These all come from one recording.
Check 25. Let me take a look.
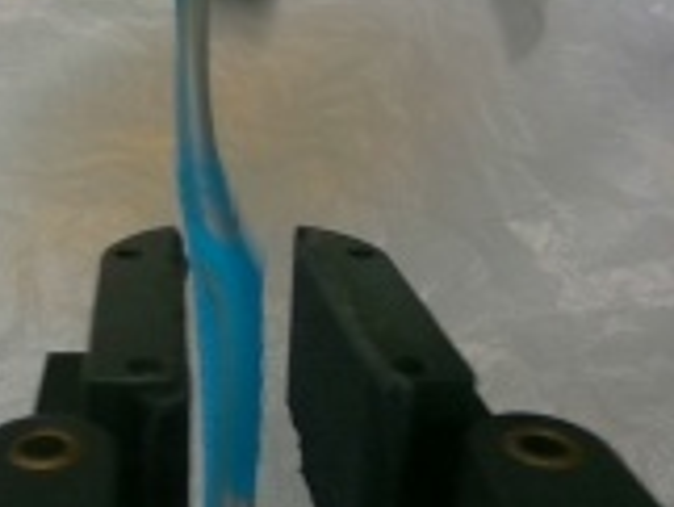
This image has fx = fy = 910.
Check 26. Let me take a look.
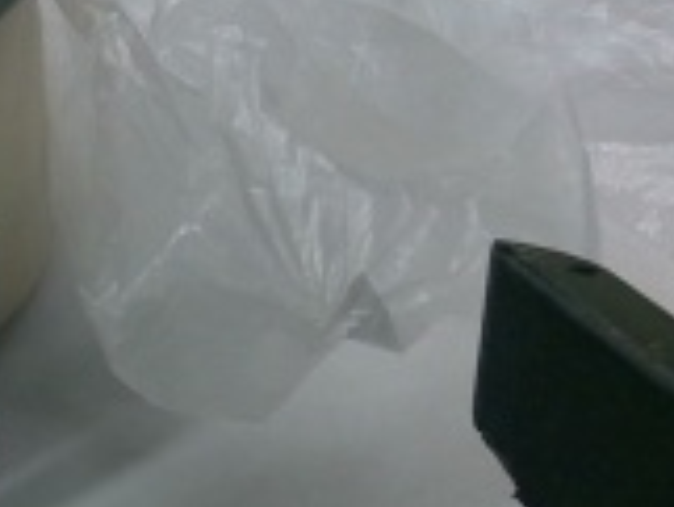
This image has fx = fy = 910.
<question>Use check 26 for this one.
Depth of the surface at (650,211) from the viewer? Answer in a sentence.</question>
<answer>From where the picture was taken, the surface at (650,211) is about 0.197 meters away.</answer>
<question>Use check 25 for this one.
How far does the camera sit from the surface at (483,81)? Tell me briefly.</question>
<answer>The surface at (483,81) is at a depth of 0.225 meters.</answer>
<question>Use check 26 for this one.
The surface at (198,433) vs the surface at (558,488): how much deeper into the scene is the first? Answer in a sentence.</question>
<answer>Measured from the camera, the surface at (198,433) sits behind the surface at (558,488) by 0.066 meters.</answer>
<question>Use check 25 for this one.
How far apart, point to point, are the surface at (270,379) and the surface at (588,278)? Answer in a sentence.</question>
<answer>The distance from the surface at (270,379) to the surface at (588,278) is 0.069 meters.</answer>
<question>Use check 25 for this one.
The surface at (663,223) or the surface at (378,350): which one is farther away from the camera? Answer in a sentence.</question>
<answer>Of the pair the surface at (663,223) and the surface at (378,350), the one farther out is the surface at (663,223).</answer>
